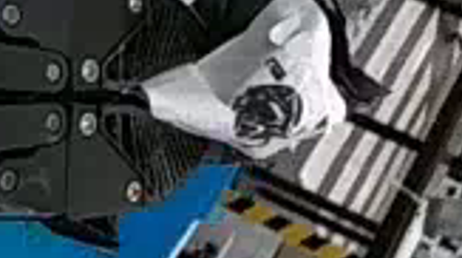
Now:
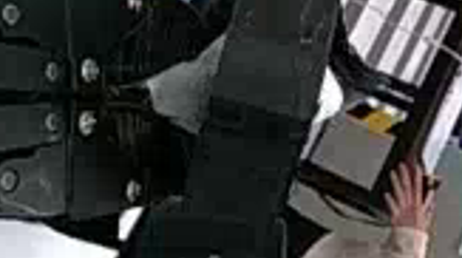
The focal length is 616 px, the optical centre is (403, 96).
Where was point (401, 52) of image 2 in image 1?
[352, 184]
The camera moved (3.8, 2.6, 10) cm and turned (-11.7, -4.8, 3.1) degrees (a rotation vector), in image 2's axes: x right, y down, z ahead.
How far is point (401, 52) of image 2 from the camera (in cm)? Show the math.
Same point in image 1: (352, 184)
Lens distortion: small
With the camera's turn undone = (352, 184) rotated by (11.7, 4.8, -3.1) degrees = (405, 59)
Parallax in y = 59 - 52 = 7 px, too small to triangulate
Depth by eye ≈ 497.0 cm
